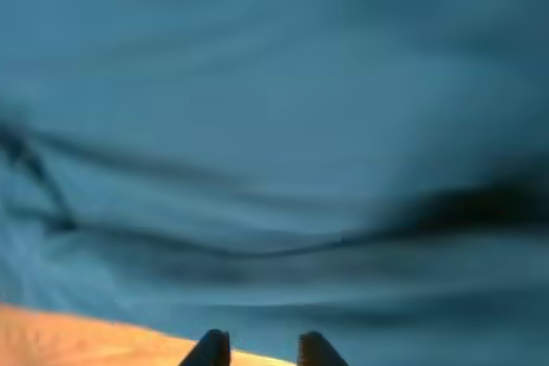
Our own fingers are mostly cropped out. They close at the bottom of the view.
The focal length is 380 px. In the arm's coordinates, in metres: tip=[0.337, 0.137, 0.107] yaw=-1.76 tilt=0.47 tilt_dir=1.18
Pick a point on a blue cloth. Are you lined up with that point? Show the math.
Blue cloth: at (183, 167)
Where the gripper would land: (366, 212)
Gap right in the picture: about -0.114 m
Gap up in the picture: about 0.010 m
Picture right, in the arm's axes = (cos(yaw), sin(yaw)) = (cos(-1.76), sin(-1.76)) = (-0.188, -0.982)
Picture up, in the arm's axes = (-sin(yaw), cos(yaw)) = (0.982, -0.188)
Move = gap right * picture right + gap up * picture up = -0.114 * (-0.188, -0.982) + 0.010 * (0.982, -0.188) = (0.031, 0.110) m
New position = tip + move = (0.337, 0.137) + (0.031, 0.110) = (0.368, 0.247) m
Distance to move = sqrt(0.031^2 + 0.110^2) = 0.114 m
Lined up (within 0.02 m)? 0.114 >= 0.02, so no
